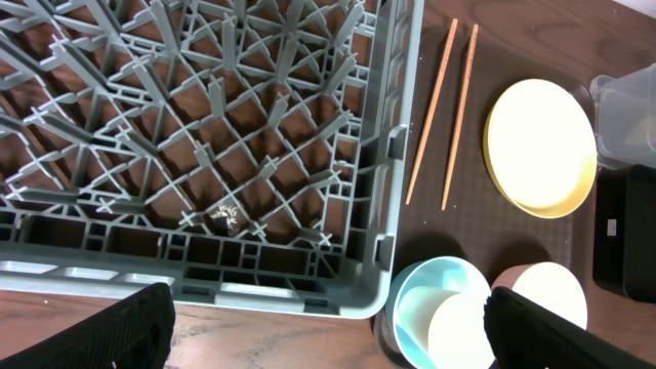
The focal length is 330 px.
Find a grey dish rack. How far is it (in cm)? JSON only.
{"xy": [92, 244], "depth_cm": 29.0}
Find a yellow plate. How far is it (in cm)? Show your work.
Pixel: (538, 137)
Opposite edges: (540, 80), (540, 216)
Apparent size = 216 - 80 = 136 px
Real size ≈ 18.2 cm
Distance = focal length · real size / apparent size = 330 · 18.2 / 136 = 44.2 cm
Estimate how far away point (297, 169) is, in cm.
35.5
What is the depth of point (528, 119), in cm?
44.9
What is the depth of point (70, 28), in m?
0.30
